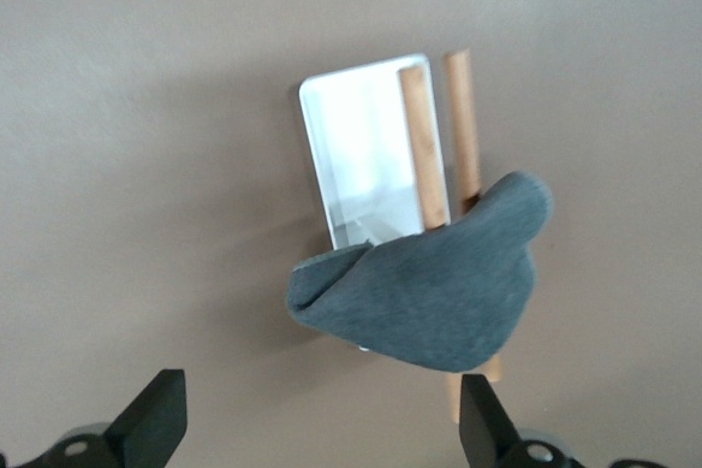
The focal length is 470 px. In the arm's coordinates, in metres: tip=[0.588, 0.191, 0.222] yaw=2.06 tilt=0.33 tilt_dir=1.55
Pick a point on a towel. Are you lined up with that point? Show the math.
Towel: at (428, 289)
Where the gripper would land: (259, 235)
Offset right in the picture ≈ 0.082 m
Offset up in the picture ≈ -0.005 m
Picture right, in the arm's axes = (cos(yaw), sin(yaw)) = (cos(2.06), sin(2.06)) = (-0.470, 0.883)
Picture up, in the arm's axes = (-sin(yaw), cos(yaw)) = (-0.883, -0.470)
Move = offset right × picture right + offset up × picture up = 0.082 × (-0.470, 0.883) + (-0.005) × (-0.883, -0.470) = (-0.034, 0.075) m
Goal = tip + move = (0.588, 0.191) + (-0.034, 0.075) = (0.554, 0.266) m
Distance to move = √((-0.034)² + 0.075²) = 0.082 m
Lined up (within 0.02 m)? 0.082 ≥ 0.02, so no
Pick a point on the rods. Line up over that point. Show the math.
Rods: at (424, 147)
Where the gripper would land: (259, 235)
Offset right in the picture ≈ 0.080 m
Offset up in the picture ≈ 0.076 m
Picture right, in the arm's axes = (cos(yaw), sin(yaw)) = (cos(2.06), sin(2.06)) = (-0.470, 0.883)
Picture up, in the arm's axes = (-sin(yaw), cos(yaw)) = (-0.883, -0.470)
Move = offset right × picture right + offset up × picture up = 0.080 × (-0.470, 0.883) + 0.076 × (-0.883, -0.470) = (-0.105, 0.035) m
Goal = tip + move = (0.588, 0.191) + (-0.105, 0.035) = (0.483, 0.226) m
Distance to move = √((-0.105)² + 0.035²) = 0.111 m
Lined up to begin with (within 0.02 m)? 0.111 ≥ 0.02, so no
